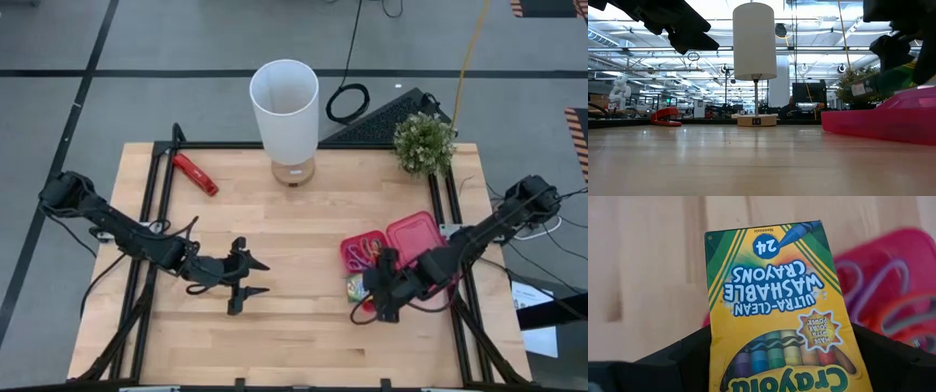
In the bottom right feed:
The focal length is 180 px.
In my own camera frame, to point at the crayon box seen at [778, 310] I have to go up.
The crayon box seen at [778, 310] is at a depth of 8.6 cm.
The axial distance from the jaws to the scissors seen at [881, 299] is 6.1 cm.
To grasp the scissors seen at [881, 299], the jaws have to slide right.
